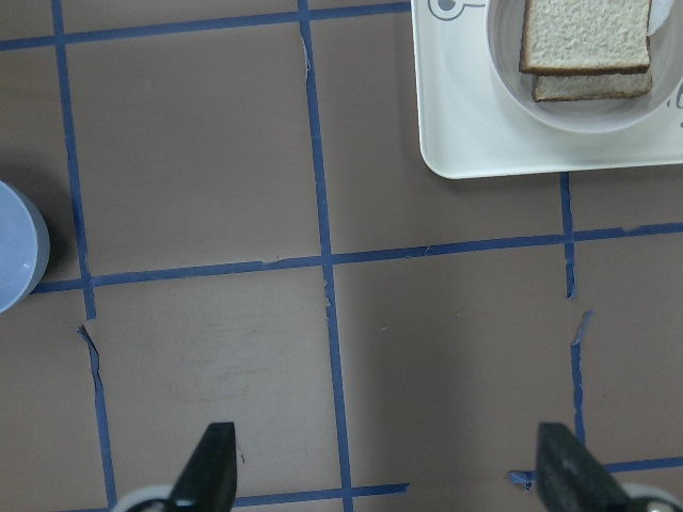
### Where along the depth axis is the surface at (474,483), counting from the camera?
500 millimeters.

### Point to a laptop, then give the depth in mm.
No laptop visible.

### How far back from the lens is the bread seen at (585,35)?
440 millimeters.

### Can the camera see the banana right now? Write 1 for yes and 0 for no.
0

